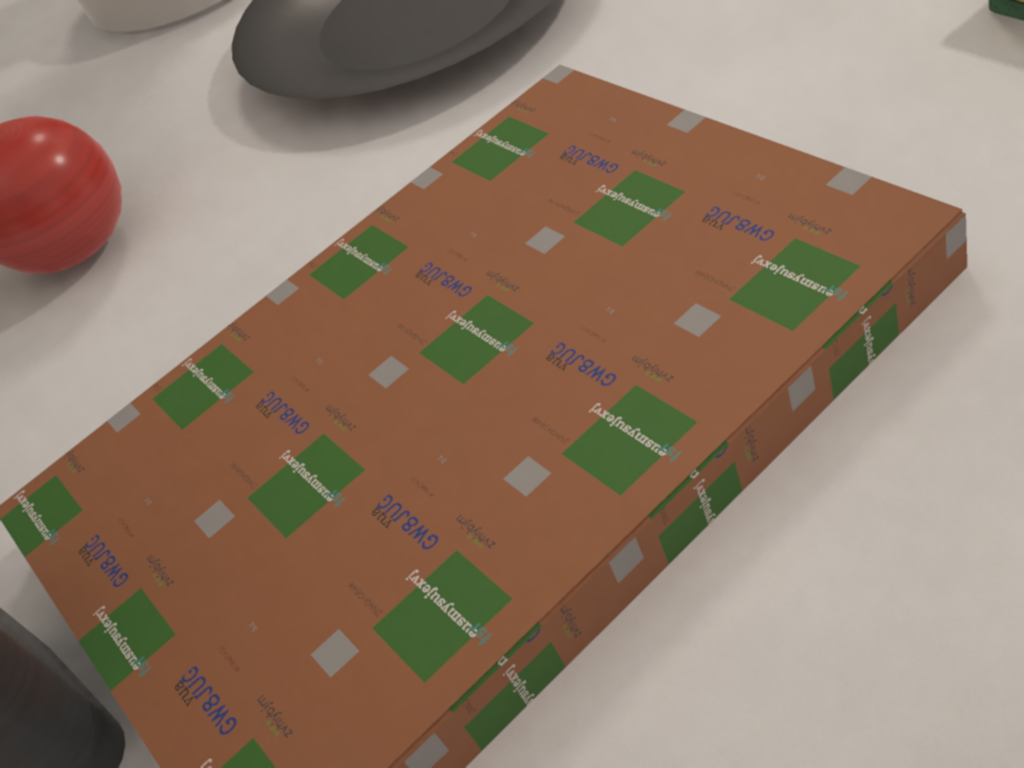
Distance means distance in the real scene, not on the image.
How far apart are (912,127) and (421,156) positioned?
0.175 m

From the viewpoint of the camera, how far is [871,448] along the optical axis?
276mm

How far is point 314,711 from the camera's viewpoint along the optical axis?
25.1 centimetres

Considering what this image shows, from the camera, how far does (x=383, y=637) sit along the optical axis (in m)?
0.259

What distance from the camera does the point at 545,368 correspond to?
30.0 centimetres

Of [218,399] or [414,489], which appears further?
[218,399]

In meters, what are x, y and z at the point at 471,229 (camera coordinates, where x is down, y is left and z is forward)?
(-0.048, 0.013, 0.350)

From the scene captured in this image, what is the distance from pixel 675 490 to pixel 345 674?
0.284ft

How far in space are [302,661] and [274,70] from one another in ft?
0.970

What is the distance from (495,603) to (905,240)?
0.141m

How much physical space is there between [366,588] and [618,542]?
62 millimetres

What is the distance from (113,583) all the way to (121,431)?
5.7 cm

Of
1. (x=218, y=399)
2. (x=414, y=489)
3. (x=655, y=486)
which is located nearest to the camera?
(x=655, y=486)

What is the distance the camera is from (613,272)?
0.316 m

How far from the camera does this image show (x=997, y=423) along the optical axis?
270mm

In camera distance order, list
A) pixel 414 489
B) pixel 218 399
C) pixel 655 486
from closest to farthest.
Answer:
pixel 655 486
pixel 414 489
pixel 218 399

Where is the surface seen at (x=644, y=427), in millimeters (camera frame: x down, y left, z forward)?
(11, -32, 276)

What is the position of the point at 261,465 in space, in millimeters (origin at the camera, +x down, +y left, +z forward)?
(22, 69, 309)

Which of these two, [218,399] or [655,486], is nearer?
[655,486]

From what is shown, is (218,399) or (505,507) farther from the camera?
(218,399)

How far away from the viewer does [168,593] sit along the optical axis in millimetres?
288

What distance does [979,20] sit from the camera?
37.3cm

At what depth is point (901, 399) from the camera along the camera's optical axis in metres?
0.283
